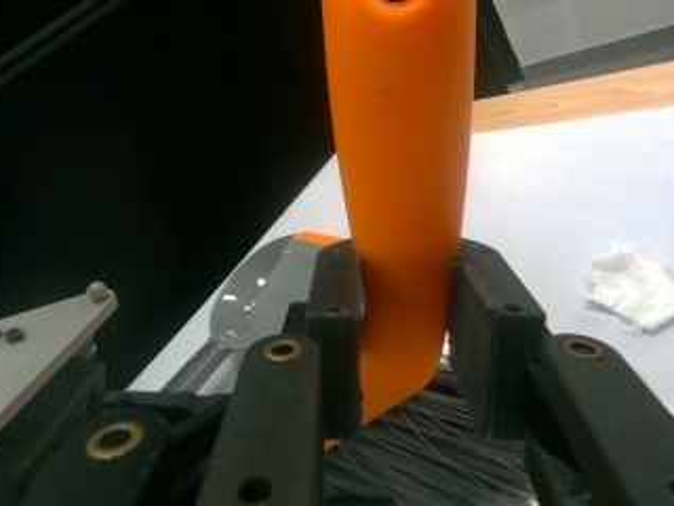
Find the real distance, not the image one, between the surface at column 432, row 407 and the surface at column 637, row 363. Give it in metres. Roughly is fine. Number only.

0.11

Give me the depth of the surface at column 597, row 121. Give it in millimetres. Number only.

349

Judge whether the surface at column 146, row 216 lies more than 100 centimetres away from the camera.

no

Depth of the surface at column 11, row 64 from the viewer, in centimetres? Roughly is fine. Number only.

56

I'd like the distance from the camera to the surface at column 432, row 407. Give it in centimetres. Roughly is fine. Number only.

26

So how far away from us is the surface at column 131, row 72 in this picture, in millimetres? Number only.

628

